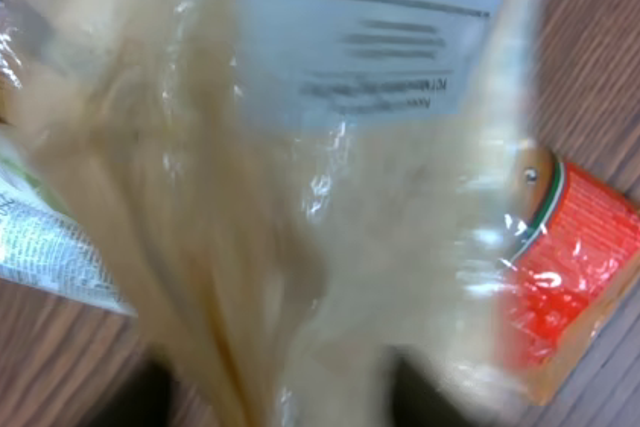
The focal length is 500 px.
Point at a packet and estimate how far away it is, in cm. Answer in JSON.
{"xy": [593, 237], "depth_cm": 18.0}
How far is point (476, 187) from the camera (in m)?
0.18
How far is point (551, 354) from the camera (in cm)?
19.9
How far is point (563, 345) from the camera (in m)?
0.20
